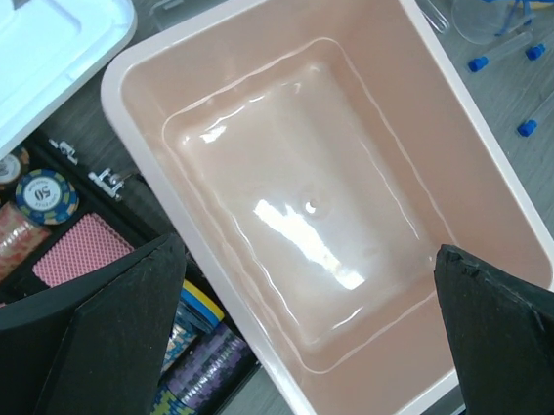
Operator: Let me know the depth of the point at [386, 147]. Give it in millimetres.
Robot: 398 millimeters
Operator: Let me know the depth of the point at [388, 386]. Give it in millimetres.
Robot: 295 millimeters
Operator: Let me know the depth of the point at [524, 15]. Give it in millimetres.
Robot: 445 millimeters
